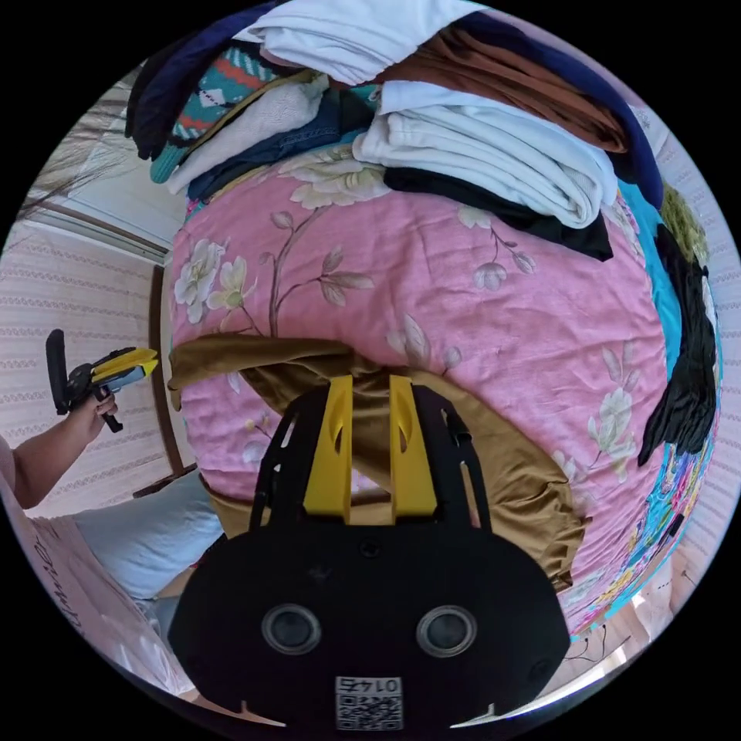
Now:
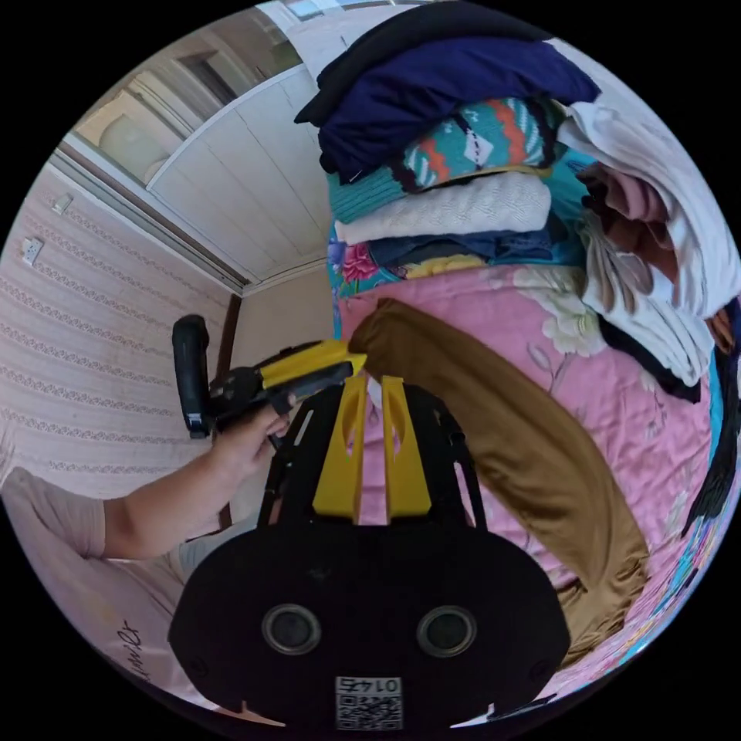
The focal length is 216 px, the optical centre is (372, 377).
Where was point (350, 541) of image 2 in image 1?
on the gripper
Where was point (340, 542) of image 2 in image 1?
on the gripper
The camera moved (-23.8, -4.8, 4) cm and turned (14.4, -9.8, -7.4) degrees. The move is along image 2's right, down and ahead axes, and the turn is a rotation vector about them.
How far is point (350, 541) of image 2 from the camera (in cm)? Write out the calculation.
Same point in image 1: it moves with the camera, so can't triangulate
Depth by eye ≈ 4.5 cm
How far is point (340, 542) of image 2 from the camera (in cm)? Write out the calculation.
Same point in image 1: it moves with the camera, so can't triangulate
Depth by eye ≈ 4.5 cm
